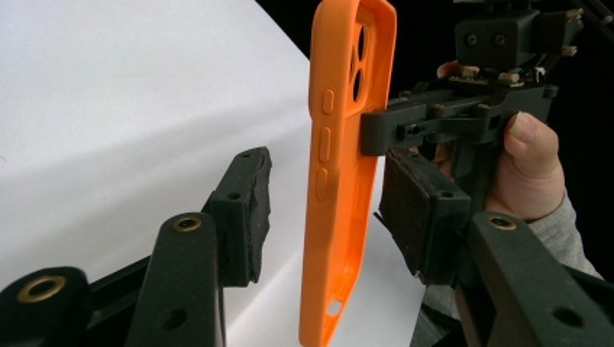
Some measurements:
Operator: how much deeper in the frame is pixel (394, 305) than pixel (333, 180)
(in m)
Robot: Pixel (394, 305) is farther by 0.212 metres.
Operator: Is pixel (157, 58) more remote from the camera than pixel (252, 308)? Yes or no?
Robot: Yes
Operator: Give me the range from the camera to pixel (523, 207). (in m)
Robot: About 0.234 metres.
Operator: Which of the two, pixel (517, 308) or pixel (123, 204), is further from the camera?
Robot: I think pixel (123, 204).
